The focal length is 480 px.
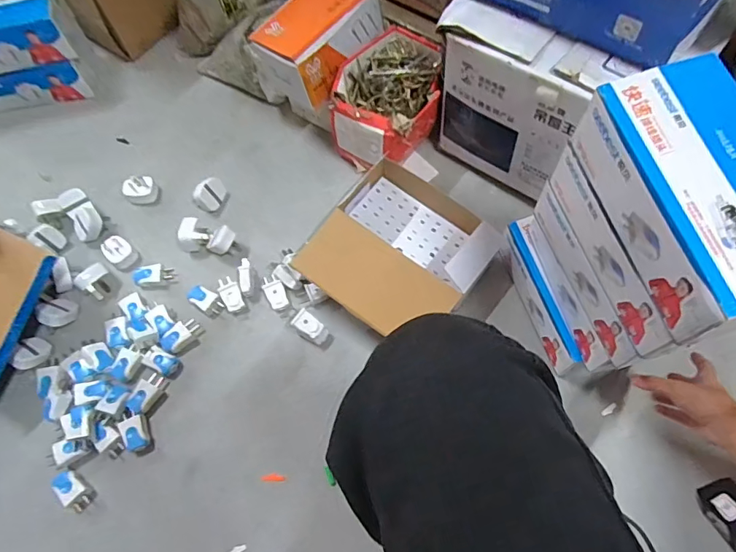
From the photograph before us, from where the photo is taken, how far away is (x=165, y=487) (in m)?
0.618

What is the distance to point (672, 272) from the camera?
35.8 cm

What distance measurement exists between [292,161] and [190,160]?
0.566 ft

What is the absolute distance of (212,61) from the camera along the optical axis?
90.6 cm

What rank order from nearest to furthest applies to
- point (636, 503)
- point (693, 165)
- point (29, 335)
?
point (693, 165)
point (636, 503)
point (29, 335)

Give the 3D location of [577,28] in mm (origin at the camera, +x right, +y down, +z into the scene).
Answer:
(248, -287, 581)

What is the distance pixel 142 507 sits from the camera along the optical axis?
610 millimetres

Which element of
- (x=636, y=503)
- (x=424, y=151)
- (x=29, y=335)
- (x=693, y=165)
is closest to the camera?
(x=693, y=165)

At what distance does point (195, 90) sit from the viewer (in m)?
0.902

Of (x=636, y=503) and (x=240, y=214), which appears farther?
(x=240, y=214)

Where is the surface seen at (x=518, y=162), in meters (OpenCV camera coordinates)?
(0.226, -0.164, 0.717)

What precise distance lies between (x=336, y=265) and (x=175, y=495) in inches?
14.68

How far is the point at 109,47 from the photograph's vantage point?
941 mm

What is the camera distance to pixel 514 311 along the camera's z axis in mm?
703

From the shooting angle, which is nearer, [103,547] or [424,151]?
[103,547]

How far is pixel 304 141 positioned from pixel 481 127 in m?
0.310

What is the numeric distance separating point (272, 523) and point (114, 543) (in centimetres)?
20.5

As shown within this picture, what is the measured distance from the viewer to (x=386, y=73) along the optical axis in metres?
0.735

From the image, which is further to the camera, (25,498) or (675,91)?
(25,498)

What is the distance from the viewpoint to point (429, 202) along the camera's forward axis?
2.435 feet

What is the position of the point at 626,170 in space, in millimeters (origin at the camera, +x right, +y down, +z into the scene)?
(212, -84, 389)

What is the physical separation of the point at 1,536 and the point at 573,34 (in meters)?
0.954

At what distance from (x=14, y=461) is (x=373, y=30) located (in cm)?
80.2
